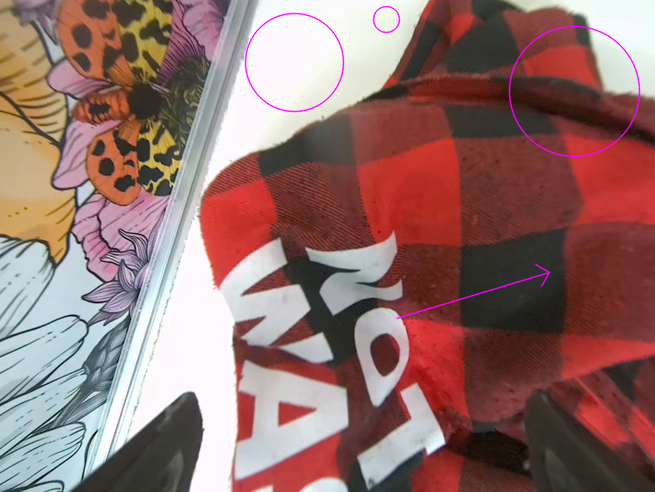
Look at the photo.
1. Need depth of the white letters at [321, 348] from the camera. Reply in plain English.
The white letters at [321, 348] appears at a camera distance of 117 mm.
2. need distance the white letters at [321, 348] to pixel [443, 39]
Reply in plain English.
The distance of the white letters at [321, 348] from pixel [443, 39] is about 167 mm.
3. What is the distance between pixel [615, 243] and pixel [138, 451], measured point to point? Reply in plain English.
The real-world distance between pixel [615, 243] and pixel [138, 451] is approximately 141 mm.
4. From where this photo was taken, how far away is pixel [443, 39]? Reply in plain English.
From the lens, pixel [443, 39] is about 174 mm away.
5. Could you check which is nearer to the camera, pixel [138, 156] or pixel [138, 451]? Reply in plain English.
Between pixel [138, 156] and pixel [138, 451], the one closer to the camera is pixel [138, 451].
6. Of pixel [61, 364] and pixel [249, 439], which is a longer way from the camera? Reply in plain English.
Between pixel [61, 364] and pixel [249, 439], the object deeper in the scene is pixel [61, 364].
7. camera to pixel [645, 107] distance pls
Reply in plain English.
Pixel [645, 107] appears at a camera distance of 100 mm.
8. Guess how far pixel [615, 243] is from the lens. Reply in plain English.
From the lens, pixel [615, 243] is about 96 mm away.
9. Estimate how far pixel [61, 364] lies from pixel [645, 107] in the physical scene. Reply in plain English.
As the crow flies, pixel [645, 107] to pixel [61, 364] is 362 mm.
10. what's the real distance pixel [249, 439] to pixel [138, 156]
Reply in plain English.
The vector from pixel [249, 439] to pixel [138, 156] has a length of 230 mm.
